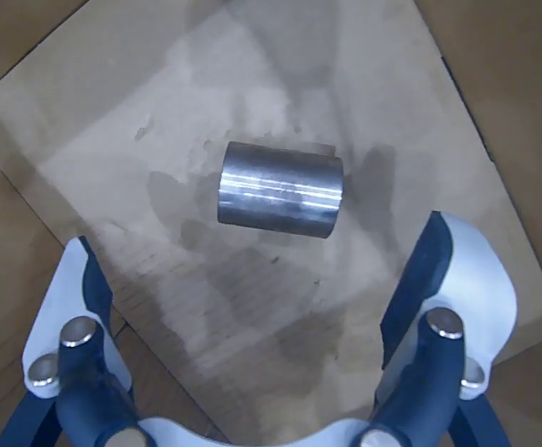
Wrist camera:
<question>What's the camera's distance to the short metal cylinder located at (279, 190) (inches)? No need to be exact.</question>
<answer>about 5 inches</answer>
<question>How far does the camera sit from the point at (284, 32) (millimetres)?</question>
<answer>about 155 millimetres</answer>
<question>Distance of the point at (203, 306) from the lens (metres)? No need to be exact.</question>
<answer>about 0.20 metres</answer>
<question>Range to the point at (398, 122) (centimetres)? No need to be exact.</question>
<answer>about 17 centimetres</answer>
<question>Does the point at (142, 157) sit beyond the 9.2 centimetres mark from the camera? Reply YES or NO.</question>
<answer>YES</answer>
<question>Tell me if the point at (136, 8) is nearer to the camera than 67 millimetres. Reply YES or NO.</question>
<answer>NO</answer>
